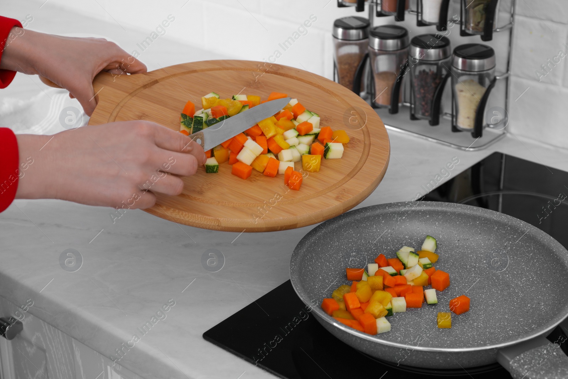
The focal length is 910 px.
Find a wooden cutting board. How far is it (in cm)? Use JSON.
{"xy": [257, 190], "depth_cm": 86.5}
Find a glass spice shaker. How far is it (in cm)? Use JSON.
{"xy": [427, 72], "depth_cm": 107.5}
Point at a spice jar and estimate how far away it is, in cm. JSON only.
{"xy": [472, 84], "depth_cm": 104.7}
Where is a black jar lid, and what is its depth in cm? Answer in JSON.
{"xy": [388, 37], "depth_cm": 107.4}
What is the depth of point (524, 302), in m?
0.816
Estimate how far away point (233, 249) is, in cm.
91.5
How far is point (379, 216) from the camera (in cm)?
87.5
